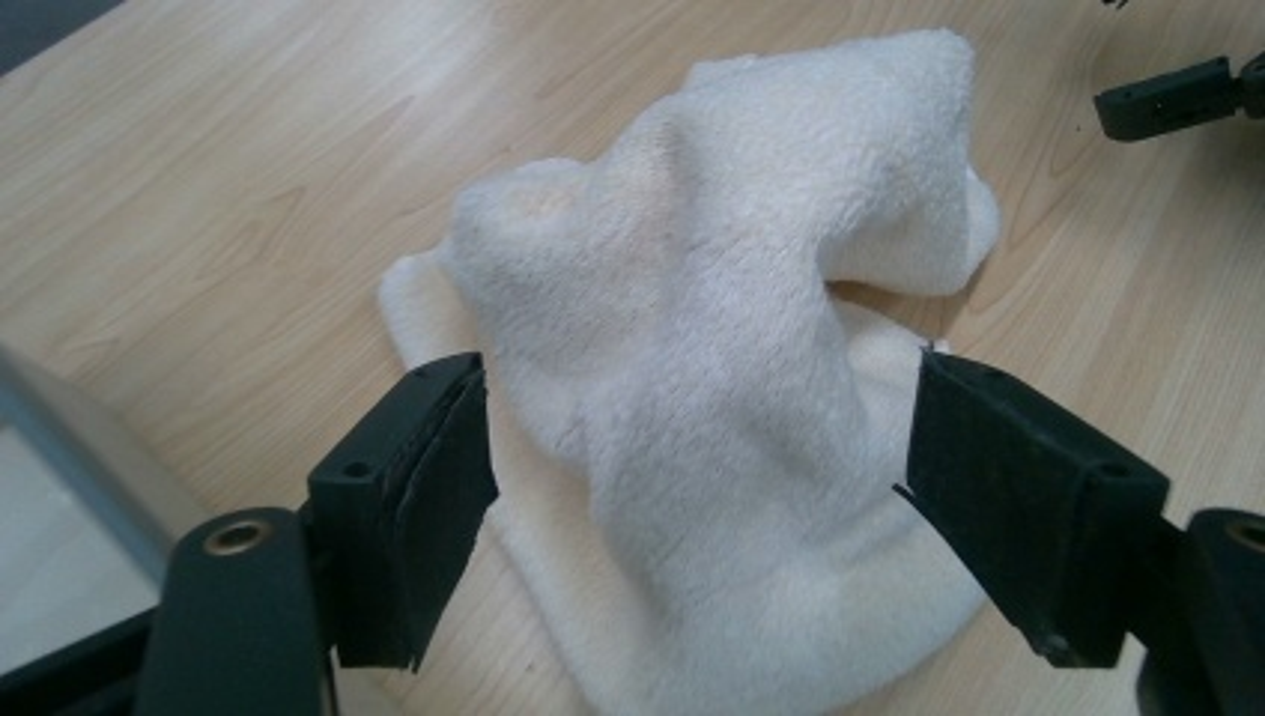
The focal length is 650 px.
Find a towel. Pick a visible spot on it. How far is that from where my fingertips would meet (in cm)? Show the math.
Where the fingertips would meet: pixel (691, 395), depth ≈ 11.2 cm
Towel: pixel (750, 586), depth ≈ 18.9 cm
Ahead = object depth - fingertip depth = 18.9 - 11.2 = 7.7 cm
Right of the fingertips ≈ 2.5 cm
Down from the fingertips ≈ 6.1 cm
Total distance = √(ahead² + right² + down²) = √(7.7² + 2.5² + 6.1²) = 10.1 cm
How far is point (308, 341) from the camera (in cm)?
25.9
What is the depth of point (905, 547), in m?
0.199
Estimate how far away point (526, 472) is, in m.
0.231
